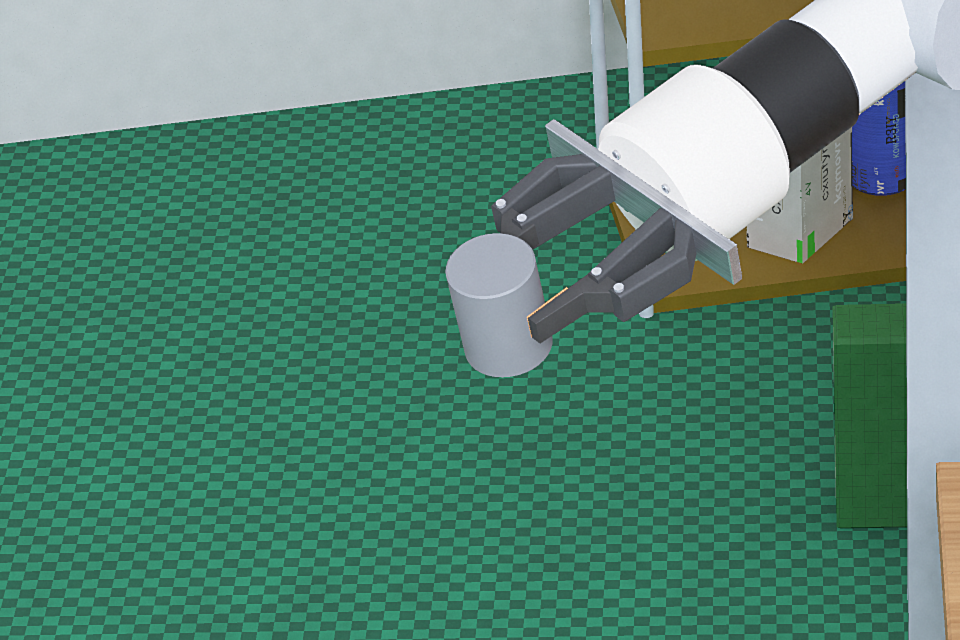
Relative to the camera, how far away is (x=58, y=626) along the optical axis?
3704 millimetres

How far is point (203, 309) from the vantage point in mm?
4144

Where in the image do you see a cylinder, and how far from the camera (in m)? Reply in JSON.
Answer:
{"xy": [497, 304], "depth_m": 1.839}

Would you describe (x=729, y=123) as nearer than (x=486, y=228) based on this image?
Yes

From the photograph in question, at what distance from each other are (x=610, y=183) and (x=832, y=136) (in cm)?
10.7

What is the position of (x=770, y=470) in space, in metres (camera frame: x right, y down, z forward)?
(0.270, 0.140, 3.845)

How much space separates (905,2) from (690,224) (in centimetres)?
15.9

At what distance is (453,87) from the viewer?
4497mm

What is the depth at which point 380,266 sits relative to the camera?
4.19 metres

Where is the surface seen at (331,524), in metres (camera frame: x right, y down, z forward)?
(-0.137, 0.188, 3.813)

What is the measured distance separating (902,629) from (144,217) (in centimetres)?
105.8

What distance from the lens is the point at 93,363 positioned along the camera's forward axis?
13.355 feet

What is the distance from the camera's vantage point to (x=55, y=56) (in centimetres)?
440.8

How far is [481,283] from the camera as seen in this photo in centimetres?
184.2

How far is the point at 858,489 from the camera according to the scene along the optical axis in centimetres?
373.2

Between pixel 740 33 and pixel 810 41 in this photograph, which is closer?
pixel 810 41

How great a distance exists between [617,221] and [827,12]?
90.30 inches
